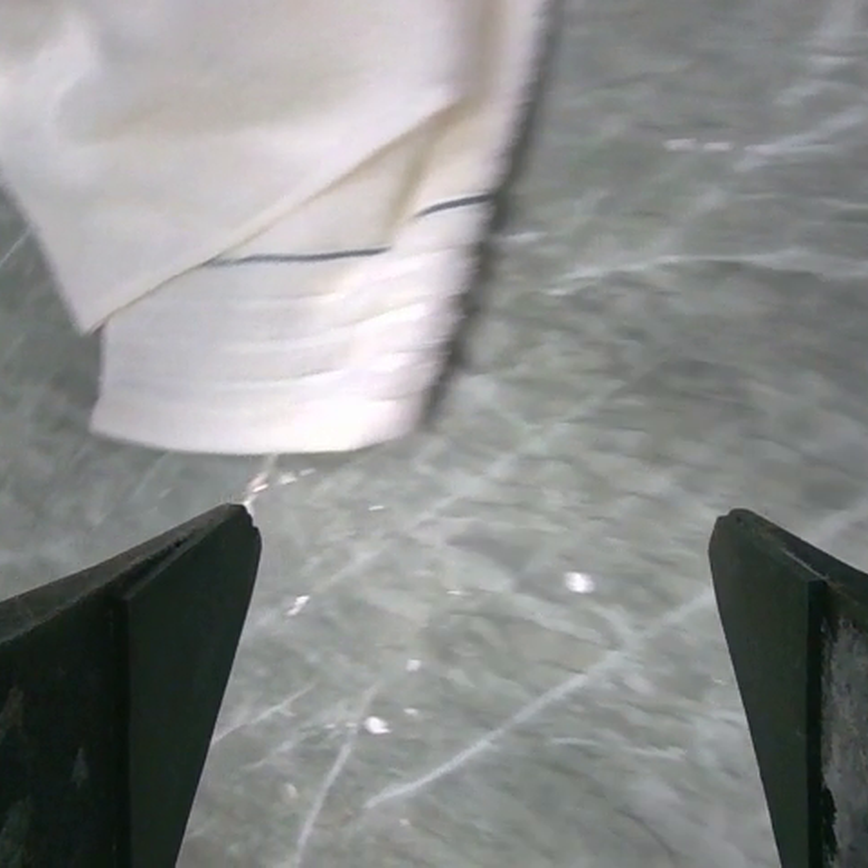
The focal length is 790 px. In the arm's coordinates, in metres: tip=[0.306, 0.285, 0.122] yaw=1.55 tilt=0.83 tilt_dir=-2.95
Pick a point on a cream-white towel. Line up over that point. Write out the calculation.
Cream-white towel: at (250, 149)
Where the gripper would land: (575, 463)
Error right in the image ≈ -0.112 m
Error up in the image ≈ 0.108 m
Image right, in the arm's axes = (cos(yaw), sin(yaw)) = (cos(1.55), sin(1.55)) = (0.021, 1.000)
Image up, in the arm's axes = (-sin(yaw), cos(yaw)) = (-1.000, 0.021)
Move = error right × image right + error up × image up = -0.112 × (0.021, 1.000) + 0.108 × (-1.000, 0.021) = (-0.110, -0.110) m
Target = tip + move = (0.306, 0.285) + (-0.110, -0.110) = (0.196, 0.175) m
Length of the move = √((-0.110)² + (-0.110)²) = 0.156 m
Lined up already (within 0.02 m)? 0.156 ≥ 0.02, so no
